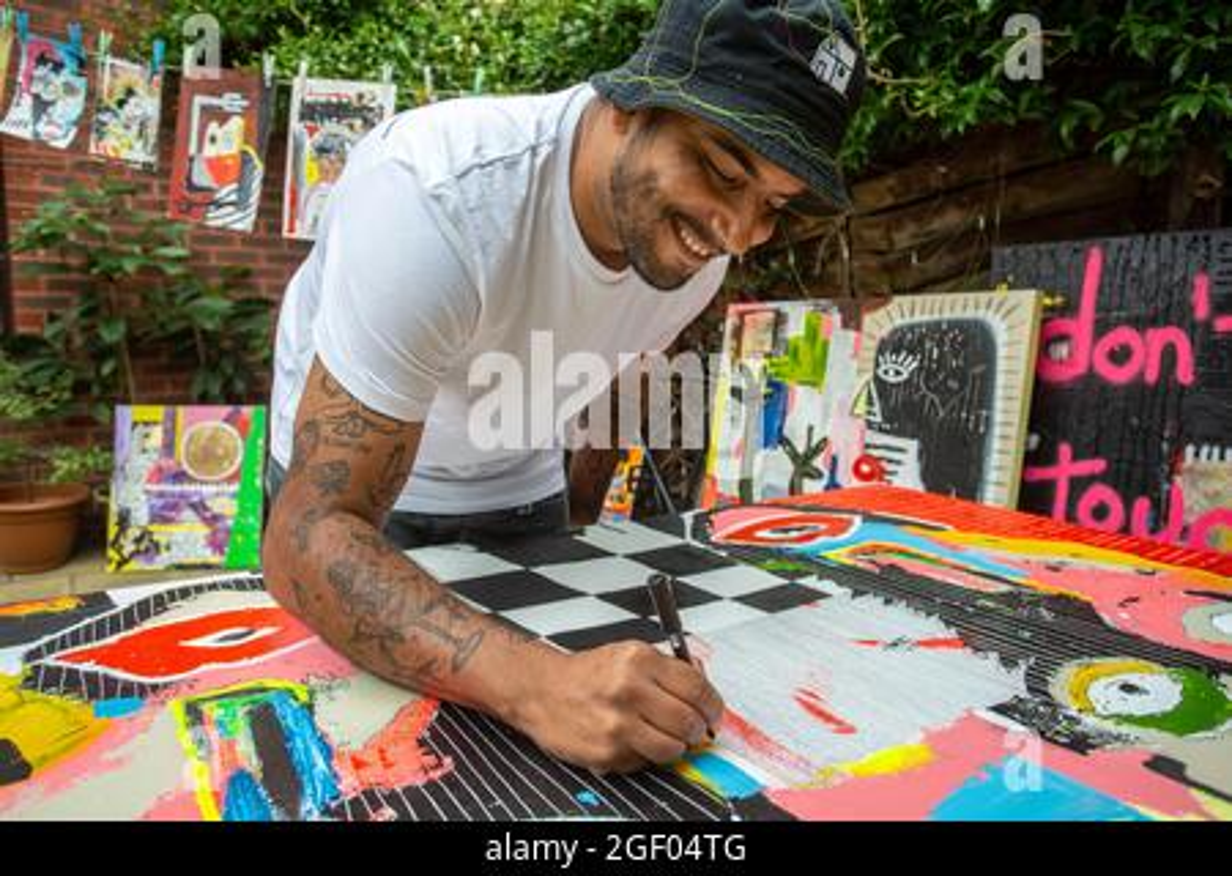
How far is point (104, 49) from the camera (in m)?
2.666
